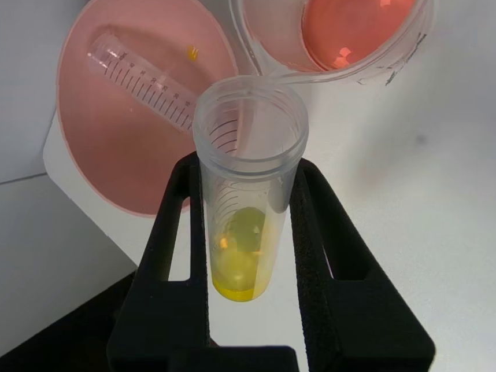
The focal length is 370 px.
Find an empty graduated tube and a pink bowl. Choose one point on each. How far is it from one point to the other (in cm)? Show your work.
Empty graduated tube: pixel (143, 87), depth ~ 26.0 cm
Pink bowl: pixel (103, 147), depth ~ 29.2 cm
Offset across the image ~ 5.4 cm
Depth offset = 29.2 - 26.0 = 3.2 cm
Total distance = sqrt(offset across the image**2 + depth offset**2) = sqrt(5.4**2 + 3.2**2) = 6.3 cm
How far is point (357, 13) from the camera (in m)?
0.234
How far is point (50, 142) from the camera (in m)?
0.398
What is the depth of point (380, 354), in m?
0.064
